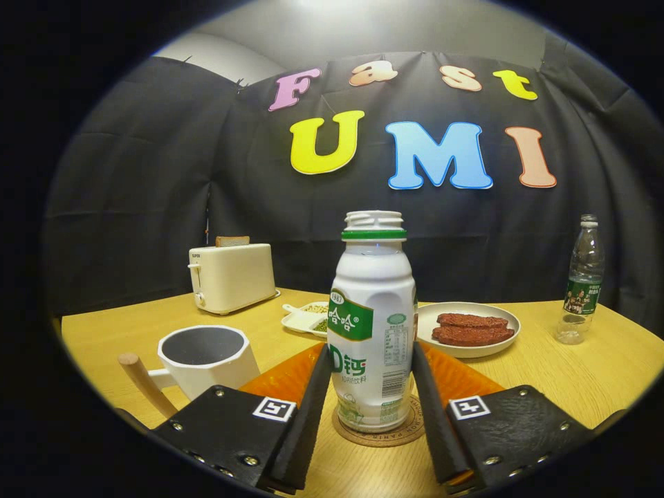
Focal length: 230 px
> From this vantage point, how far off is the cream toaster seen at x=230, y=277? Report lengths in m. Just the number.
0.540
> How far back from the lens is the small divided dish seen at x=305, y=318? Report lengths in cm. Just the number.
41.9
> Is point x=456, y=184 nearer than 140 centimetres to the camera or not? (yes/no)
yes
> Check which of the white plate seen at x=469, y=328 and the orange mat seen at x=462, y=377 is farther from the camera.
white plate
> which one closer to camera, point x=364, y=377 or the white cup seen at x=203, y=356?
point x=364, y=377
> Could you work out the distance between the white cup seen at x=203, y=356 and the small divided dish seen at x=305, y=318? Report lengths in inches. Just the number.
10.8
